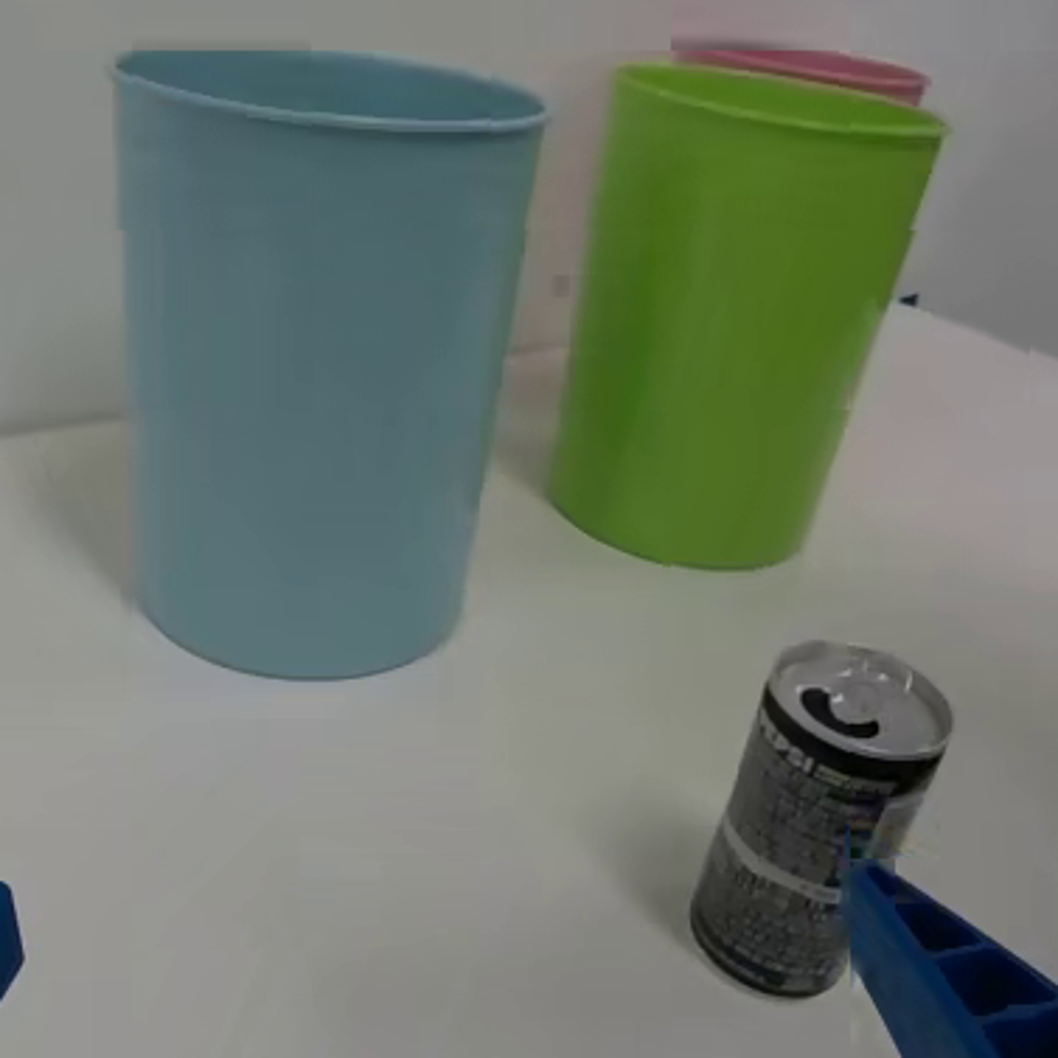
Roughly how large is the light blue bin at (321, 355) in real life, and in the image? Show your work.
True span ≈ 26.7 cm
Edge pixels: (331, 54), (331, 677)
Span in the image = 677 − 54 = 623 px
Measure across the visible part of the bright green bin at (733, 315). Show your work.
True span ≈ 14.7 cm
Edge pixels: (581, 280), (877, 332)
Span in the image = √((877 − 581)² + (332 − 280)²) = 301 px
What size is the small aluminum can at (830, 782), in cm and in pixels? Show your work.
True span ≈ 11.2 cm
Edge pixels: (753, 989), (878, 655)
Span in the image = √((878 − 753)² + (989 − 655)²) = 357 px
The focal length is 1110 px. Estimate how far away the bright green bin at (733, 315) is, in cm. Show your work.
Distance = focal length × true span / span in the image = 1110 × 14.7 / 301 = 54.2 cm
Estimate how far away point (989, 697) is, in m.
0.504
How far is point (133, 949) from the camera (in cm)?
34.0
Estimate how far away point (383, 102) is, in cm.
47.6
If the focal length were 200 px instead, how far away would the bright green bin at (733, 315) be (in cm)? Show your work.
Distance = focal length × true span / span in the image = 200 × 14.7 / 301 = 9.8 cm
